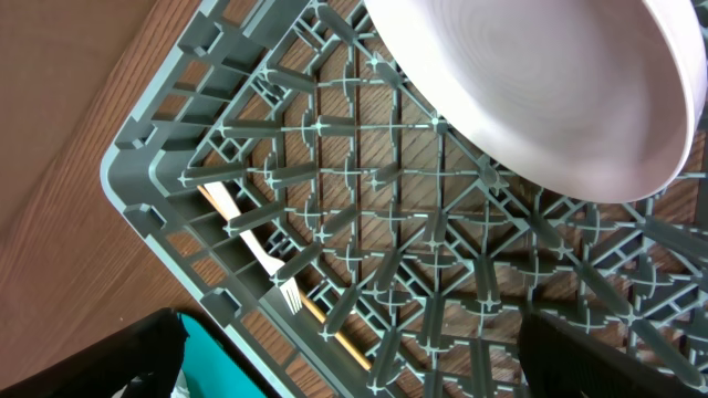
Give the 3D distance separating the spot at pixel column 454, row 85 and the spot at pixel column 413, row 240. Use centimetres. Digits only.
14.0
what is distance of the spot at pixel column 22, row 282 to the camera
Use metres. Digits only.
0.496
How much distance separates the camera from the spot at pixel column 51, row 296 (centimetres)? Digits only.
48.3
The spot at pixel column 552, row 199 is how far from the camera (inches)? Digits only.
11.0
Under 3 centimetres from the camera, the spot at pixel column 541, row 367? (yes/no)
No.
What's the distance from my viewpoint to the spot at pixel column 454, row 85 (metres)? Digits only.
0.238
